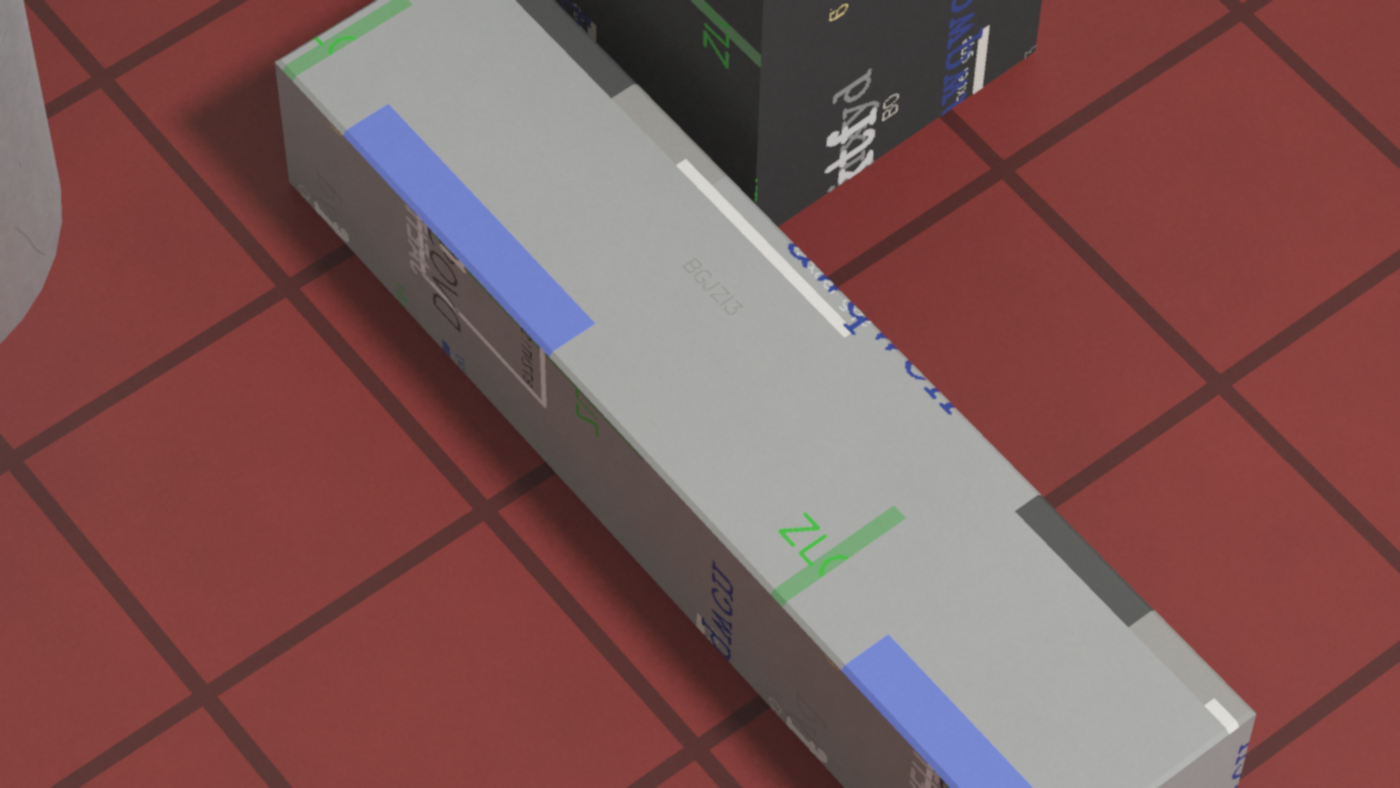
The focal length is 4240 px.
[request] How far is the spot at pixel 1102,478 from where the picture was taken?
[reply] 0.702m
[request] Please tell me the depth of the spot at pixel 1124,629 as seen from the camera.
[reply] 0.645m
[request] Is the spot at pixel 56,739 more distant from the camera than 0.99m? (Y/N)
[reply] N
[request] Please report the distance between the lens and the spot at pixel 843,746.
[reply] 0.660m
